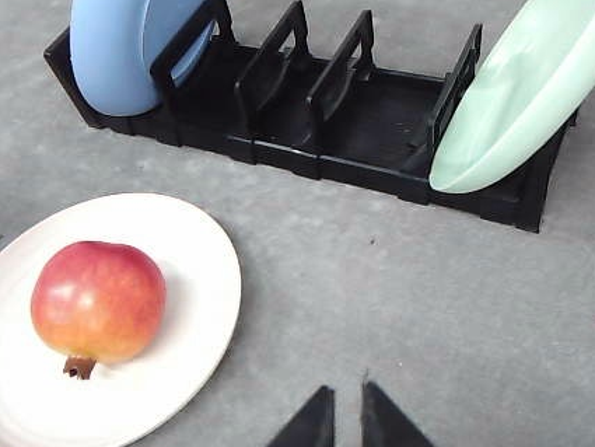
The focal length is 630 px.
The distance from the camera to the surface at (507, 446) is thirteen inches.
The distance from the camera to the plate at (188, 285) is eighteen inches.
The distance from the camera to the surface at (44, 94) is twenty-five inches.
